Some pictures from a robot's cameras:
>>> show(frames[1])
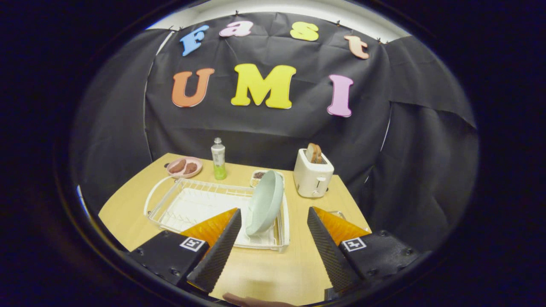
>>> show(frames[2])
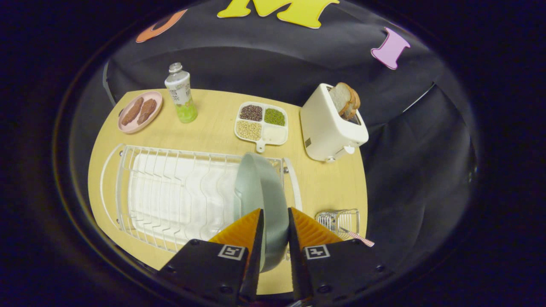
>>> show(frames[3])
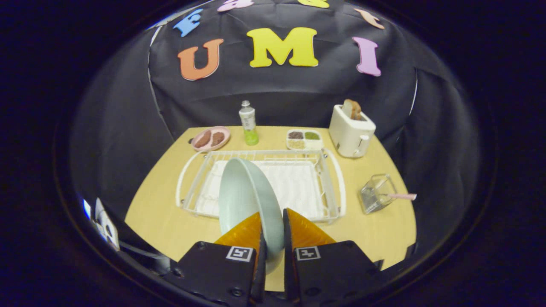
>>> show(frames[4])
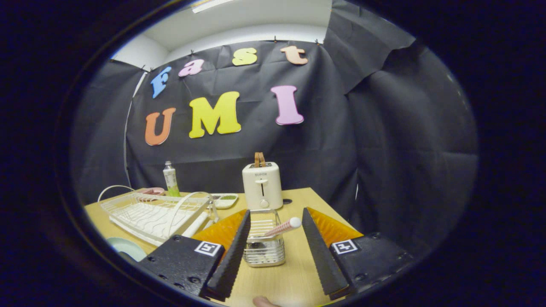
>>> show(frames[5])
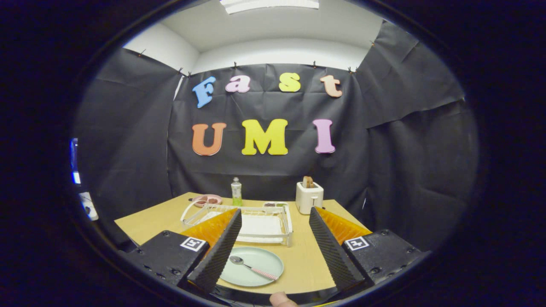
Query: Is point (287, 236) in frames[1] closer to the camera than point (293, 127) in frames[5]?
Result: Yes
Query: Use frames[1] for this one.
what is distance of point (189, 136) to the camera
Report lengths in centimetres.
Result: 75.2 cm
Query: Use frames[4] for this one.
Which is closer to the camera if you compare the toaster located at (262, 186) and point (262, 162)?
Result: The toaster located at (262, 186)
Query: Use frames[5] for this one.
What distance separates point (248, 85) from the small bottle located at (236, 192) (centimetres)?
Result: 99.6 cm
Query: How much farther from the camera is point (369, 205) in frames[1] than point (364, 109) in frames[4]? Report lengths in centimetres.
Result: 16.6 cm
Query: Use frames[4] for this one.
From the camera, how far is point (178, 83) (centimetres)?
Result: 70.4 cm
